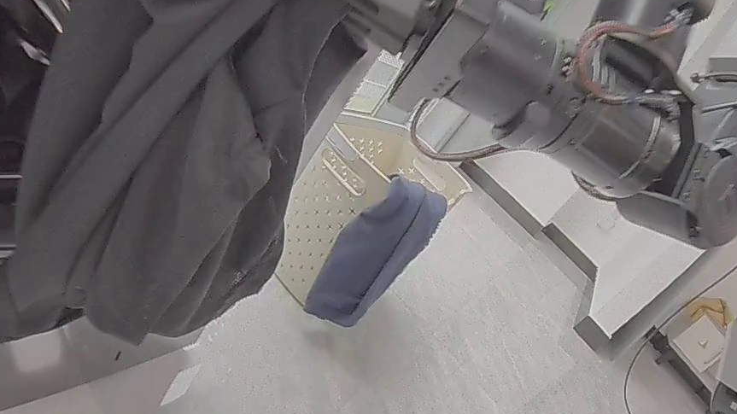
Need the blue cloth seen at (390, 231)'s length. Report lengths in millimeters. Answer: Somewhere around 314 millimeters.
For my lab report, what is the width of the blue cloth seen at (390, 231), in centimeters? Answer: I'd say 12.7 centimeters.
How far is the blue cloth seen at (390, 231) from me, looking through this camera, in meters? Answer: Its depth is about 0.765 meters.
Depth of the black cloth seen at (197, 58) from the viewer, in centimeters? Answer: That's 19.1 centimeters.
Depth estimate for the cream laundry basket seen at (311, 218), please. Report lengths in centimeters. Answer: 86.9 centimeters from the camera.
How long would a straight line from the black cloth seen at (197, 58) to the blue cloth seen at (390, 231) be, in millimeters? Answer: Close to 600 millimeters.
